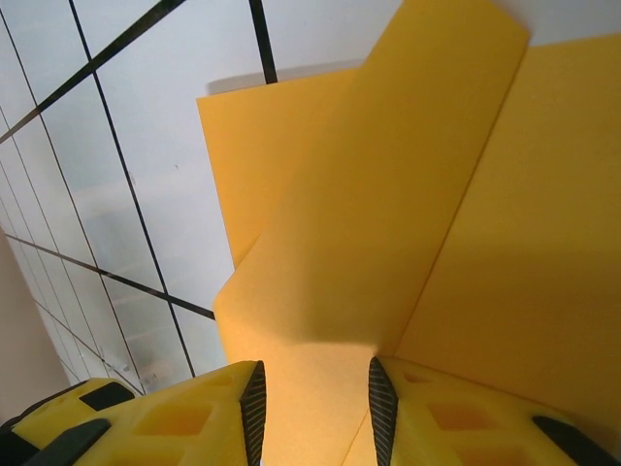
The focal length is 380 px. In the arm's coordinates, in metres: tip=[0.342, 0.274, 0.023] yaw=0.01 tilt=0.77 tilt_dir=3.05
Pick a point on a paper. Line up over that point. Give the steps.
Paper: pixel (388, 223)
Going straight down, the gripper lands at: (341, 360)
Error right in the picture ≈ 0.011 m
Error up in the picture ≈ 0.040 m
Picture right, in the arm's axes = (cos(yaw), sin(yaw)) = (cos(0.01), sin(0.01)) = (1.000, 0.010)
Picture up, in the arm's axes = (-sin(yaw), cos(yaw)) = (-0.010, 1.000)
Move = error right * picture right + error up * picture up = 0.011 * (1.000, 0.010) + 0.040 * (-0.010, 1.000) = (0.011, 0.040) m
New position = tip + move = (0.342, 0.274) + (0.011, 0.040) = (0.353, 0.314) m
Distance to move = sqrt(0.011^2 + 0.040^2) = 0.041 m
Already lined up (within 0.02 m)? 0.041 >= 0.02, so no
